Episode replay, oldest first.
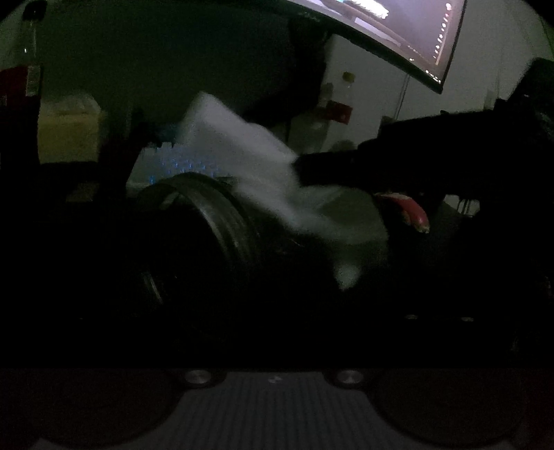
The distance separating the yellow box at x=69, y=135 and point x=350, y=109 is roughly 577 millimeters.
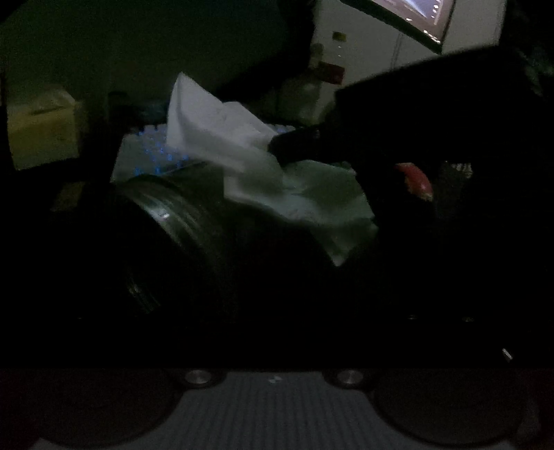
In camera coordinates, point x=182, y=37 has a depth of 357 millimeters.
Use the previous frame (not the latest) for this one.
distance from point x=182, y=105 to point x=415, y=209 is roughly 495 millimeters
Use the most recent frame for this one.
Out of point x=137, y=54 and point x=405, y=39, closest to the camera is point x=137, y=54.
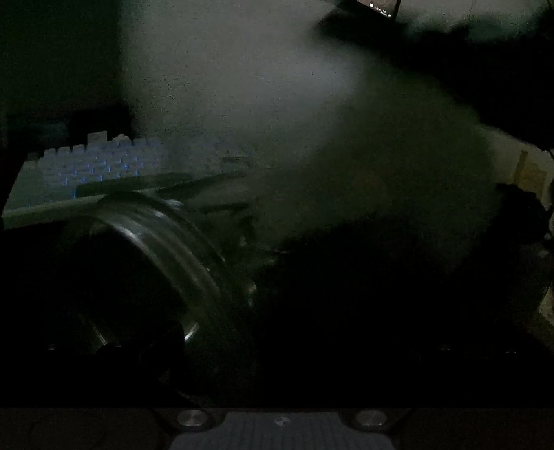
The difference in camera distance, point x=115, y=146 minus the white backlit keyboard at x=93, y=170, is 52 millimeters.
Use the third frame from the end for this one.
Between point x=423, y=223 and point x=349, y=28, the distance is 320 millimeters.
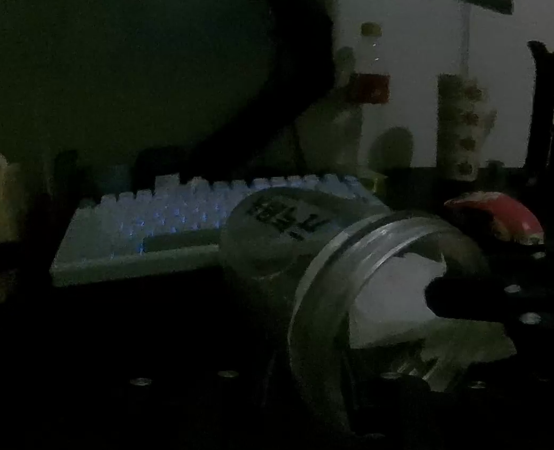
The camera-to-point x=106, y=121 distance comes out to 516 millimeters.
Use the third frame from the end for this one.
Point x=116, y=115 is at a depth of 345 millimeters.
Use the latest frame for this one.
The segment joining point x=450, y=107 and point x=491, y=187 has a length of 135 millimeters.
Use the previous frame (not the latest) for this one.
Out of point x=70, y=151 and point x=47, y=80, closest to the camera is point x=70, y=151.
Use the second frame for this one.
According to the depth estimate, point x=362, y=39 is 480 millimeters from the camera.
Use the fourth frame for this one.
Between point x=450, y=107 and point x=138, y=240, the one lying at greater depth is point x=450, y=107.
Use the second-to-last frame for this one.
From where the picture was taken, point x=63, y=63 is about 353 millimeters away.
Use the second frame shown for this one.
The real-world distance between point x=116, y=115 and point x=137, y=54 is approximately 137 millimeters.
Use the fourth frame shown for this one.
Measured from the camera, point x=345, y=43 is 592 millimeters away.
